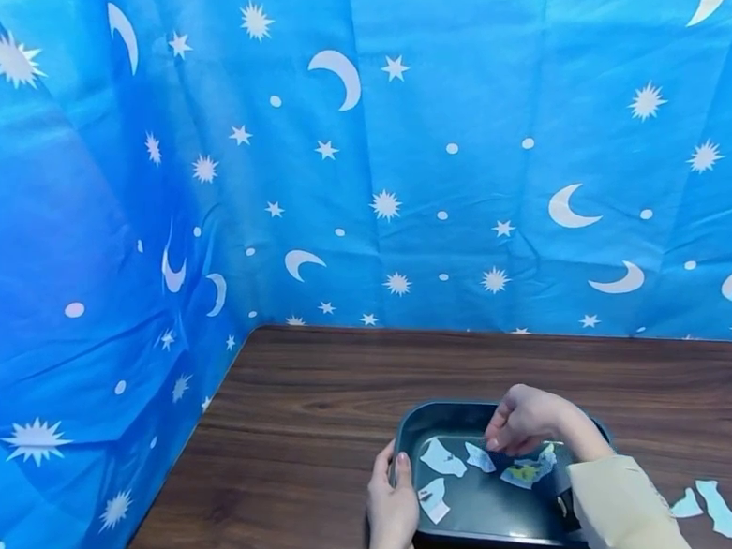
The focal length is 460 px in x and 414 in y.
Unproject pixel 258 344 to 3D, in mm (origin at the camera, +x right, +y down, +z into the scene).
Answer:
(-184, 134, 824)

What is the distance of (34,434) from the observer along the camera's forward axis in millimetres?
423

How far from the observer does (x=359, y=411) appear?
2.166 feet

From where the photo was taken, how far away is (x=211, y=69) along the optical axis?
55.1 centimetres

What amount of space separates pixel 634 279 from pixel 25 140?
26.63 inches

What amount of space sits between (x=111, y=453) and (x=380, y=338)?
1.352ft

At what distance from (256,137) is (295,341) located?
0.386 meters

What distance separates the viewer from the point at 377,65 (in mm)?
498

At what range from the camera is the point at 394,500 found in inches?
18.65

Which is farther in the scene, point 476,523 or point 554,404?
point 476,523

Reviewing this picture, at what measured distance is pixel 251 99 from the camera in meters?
0.575

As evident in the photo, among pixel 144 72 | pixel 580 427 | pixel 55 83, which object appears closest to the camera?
pixel 55 83

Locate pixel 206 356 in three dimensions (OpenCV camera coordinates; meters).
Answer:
(-0.229, 0.131, 0.698)

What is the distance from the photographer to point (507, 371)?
26.39 inches

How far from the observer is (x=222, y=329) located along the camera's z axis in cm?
74.5

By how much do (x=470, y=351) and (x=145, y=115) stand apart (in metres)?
0.559

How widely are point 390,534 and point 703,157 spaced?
0.549 meters

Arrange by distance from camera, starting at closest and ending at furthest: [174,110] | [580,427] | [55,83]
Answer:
[55,83]
[580,427]
[174,110]

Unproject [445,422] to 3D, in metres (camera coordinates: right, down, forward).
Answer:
(0.104, 0.212, 0.606)

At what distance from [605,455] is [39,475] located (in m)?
0.486

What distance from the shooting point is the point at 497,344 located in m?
0.728

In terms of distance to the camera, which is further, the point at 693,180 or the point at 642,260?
the point at 642,260

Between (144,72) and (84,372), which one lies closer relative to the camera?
(84,372)
